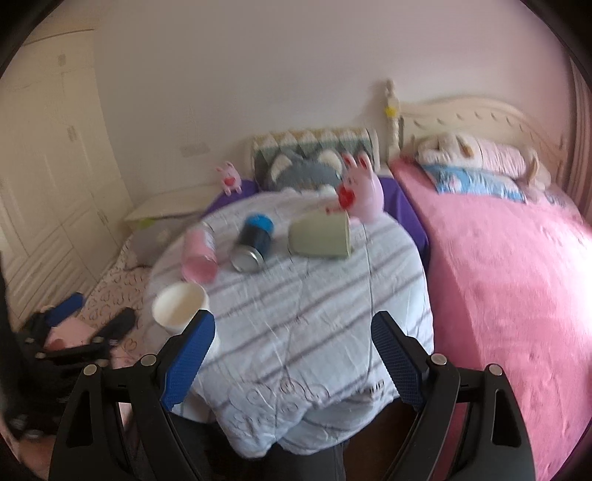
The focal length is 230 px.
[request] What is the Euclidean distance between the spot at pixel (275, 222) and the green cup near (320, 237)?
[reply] 17.7 centimeters
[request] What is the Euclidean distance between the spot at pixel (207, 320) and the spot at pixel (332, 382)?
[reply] 19.0 centimeters
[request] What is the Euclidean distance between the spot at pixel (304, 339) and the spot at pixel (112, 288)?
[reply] 135.1 centimeters
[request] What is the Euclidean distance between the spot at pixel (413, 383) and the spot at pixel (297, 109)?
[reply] 137.9 centimeters
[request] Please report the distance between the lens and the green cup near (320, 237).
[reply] 37.0 centimeters
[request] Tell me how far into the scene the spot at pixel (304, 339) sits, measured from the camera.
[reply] 27.6 centimeters
